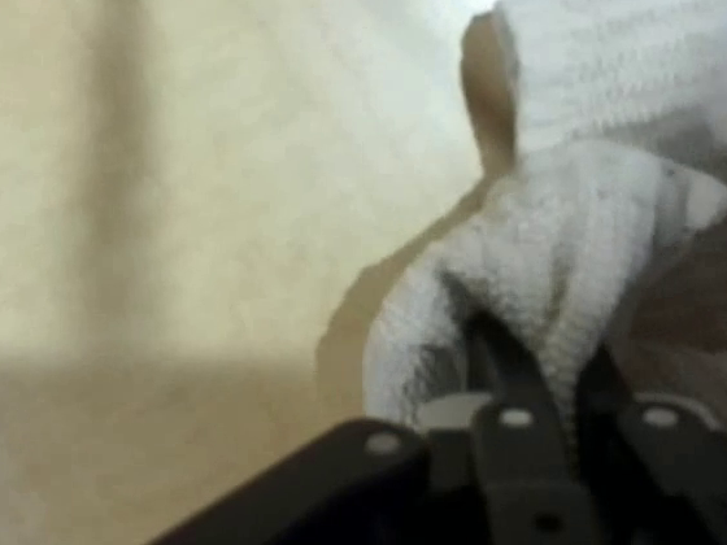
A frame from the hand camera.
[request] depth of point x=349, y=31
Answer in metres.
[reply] It's about 0.19 metres away.
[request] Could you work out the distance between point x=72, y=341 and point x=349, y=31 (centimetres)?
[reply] ~8 centimetres
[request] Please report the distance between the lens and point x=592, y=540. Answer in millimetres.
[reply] Approximately 96 millimetres.
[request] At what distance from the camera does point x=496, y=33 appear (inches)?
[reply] The camera is 7 inches from point x=496, y=33.
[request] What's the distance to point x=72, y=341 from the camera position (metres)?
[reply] 0.19 metres from the camera.
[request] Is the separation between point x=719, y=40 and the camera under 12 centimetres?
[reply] Nope.
